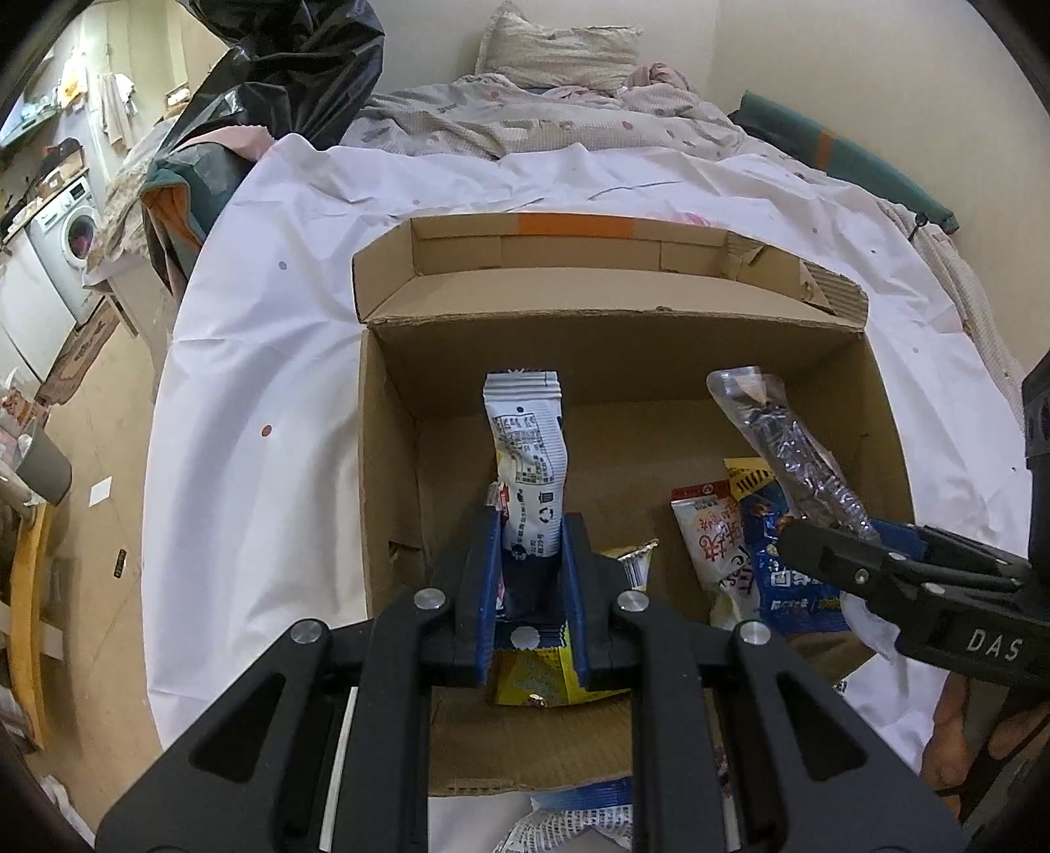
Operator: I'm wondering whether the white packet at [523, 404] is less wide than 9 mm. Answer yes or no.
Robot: No.
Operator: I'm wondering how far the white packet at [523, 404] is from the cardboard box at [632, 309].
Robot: About 74 mm.
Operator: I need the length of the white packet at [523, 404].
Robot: About 55 mm.
